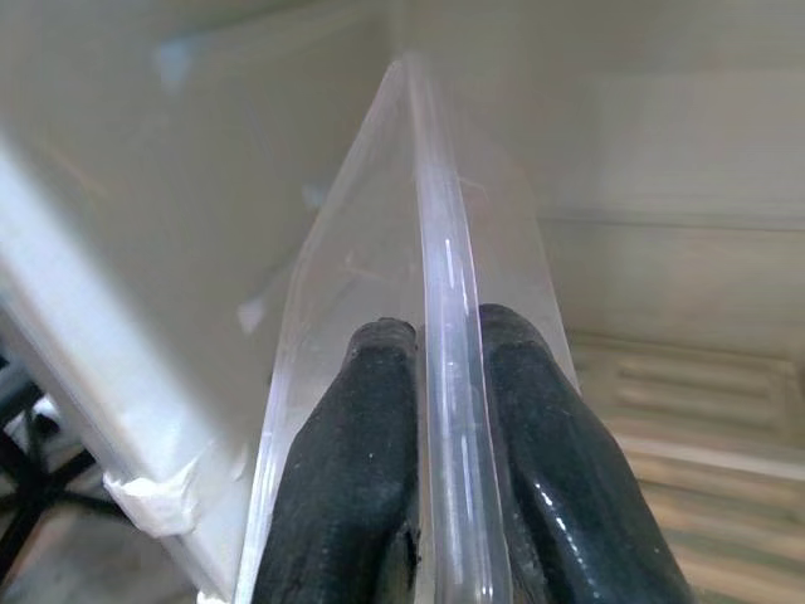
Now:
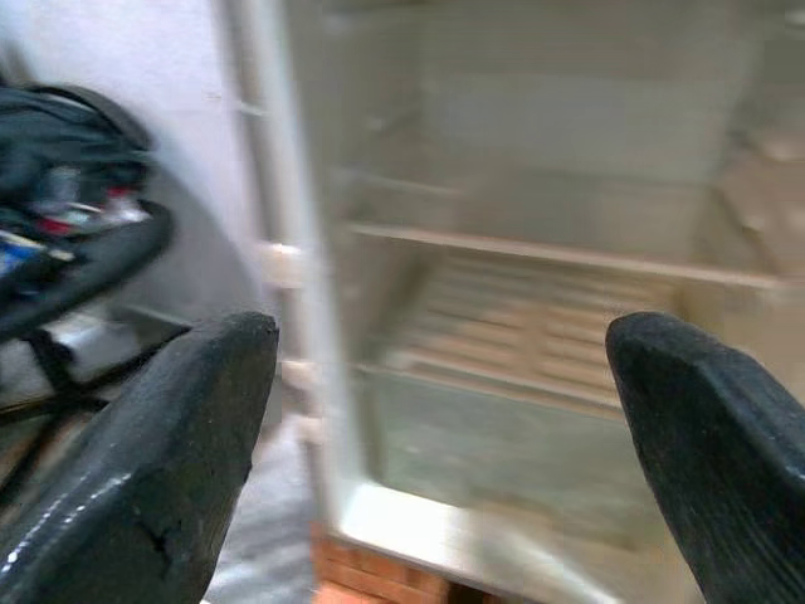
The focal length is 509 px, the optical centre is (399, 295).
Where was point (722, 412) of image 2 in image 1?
on the gripper
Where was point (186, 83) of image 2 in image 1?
hidden
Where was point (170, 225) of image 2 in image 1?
hidden
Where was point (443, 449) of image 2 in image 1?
out of view
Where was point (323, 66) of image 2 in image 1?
[106, 182]
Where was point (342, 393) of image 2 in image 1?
out of view
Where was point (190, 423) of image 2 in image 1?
on the gripper
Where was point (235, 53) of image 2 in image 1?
out of view
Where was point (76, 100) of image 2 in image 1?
out of view
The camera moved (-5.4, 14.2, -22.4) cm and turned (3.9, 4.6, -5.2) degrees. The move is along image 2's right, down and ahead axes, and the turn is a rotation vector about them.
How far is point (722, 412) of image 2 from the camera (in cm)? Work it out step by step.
In image 1: it moves with the camera, so can't triangulate
Depth by eye ≈ 6.6 cm
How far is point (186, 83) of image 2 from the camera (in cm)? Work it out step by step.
In image 1: hidden, so can't triangulate
Depth by eye ≈ 92.1 cm
